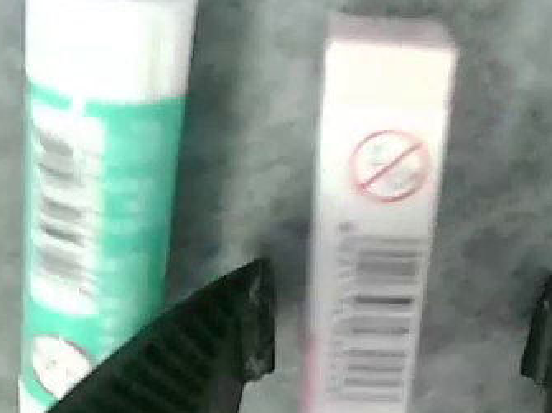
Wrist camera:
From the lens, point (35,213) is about 4 in away.
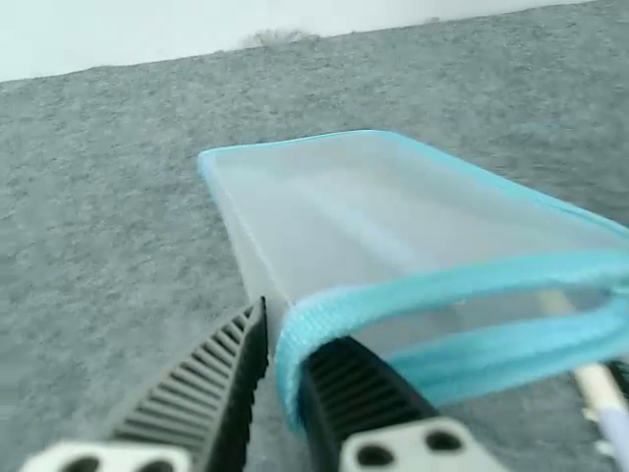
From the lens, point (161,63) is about 16 in away.
